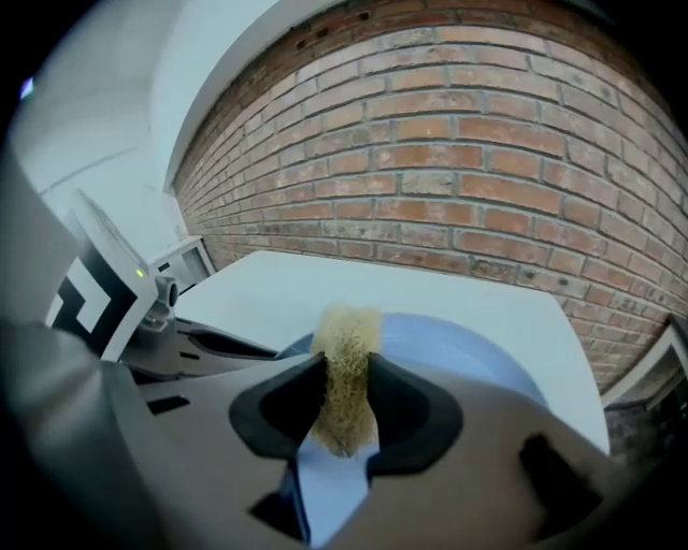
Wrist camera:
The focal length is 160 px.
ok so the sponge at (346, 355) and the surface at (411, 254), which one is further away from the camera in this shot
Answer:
the surface at (411, 254)
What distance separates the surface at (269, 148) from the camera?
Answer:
438mm
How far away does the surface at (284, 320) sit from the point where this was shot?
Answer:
247mm
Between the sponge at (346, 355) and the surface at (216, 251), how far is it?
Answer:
1580mm
